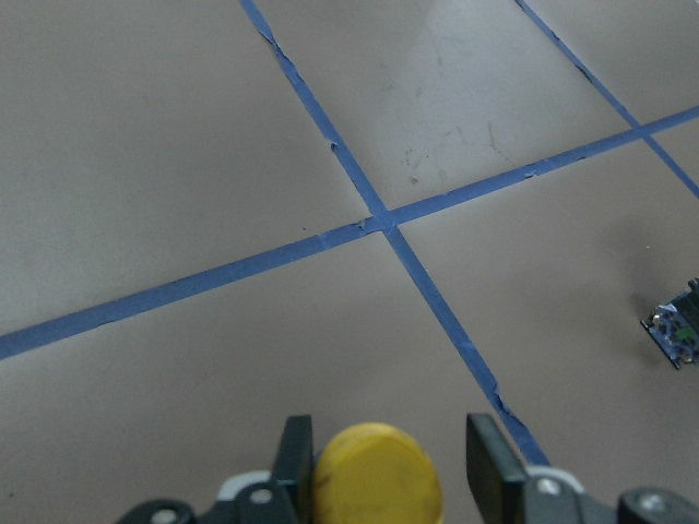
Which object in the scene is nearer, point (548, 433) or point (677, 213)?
point (548, 433)

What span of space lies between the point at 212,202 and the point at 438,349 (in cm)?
13.8

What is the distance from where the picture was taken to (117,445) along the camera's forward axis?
7.78 inches

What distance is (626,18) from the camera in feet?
1.548

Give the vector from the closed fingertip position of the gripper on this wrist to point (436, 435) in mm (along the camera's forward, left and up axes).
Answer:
(69, -26, -20)

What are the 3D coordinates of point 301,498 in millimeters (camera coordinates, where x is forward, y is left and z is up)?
(125, 12, -58)

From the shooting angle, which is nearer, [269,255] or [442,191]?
[269,255]

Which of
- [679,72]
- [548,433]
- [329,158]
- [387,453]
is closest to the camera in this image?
[387,453]

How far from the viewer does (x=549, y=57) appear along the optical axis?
0.407 m

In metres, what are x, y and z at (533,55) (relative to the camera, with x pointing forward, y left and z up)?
(0.403, -0.144, 0.165)

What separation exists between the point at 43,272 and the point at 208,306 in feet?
0.240

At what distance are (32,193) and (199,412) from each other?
0.136m

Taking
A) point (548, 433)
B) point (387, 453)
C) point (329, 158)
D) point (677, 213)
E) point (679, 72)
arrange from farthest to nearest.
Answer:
point (679, 72)
point (677, 213)
point (329, 158)
point (548, 433)
point (387, 453)

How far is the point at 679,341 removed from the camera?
0.273 m

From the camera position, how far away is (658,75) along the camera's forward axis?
16.97 inches

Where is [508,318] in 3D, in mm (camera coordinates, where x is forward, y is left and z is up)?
(270, -83, -30)

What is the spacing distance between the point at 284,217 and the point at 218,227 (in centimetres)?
3.4

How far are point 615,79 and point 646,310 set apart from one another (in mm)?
218

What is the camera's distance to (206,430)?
0.208 m

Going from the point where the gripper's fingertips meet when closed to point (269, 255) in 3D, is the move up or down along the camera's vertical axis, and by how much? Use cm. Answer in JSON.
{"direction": "up", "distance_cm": 6.1}

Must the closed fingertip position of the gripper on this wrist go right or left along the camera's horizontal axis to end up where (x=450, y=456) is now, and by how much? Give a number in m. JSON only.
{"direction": "right", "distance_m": 0.032}

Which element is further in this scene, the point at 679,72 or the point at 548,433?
the point at 679,72

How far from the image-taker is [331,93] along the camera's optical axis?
12.86 inches

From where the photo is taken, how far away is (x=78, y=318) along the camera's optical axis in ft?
0.718

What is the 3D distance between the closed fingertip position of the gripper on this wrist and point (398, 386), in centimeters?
7.7

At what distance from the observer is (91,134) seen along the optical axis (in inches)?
10.59

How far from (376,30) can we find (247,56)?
0.340ft
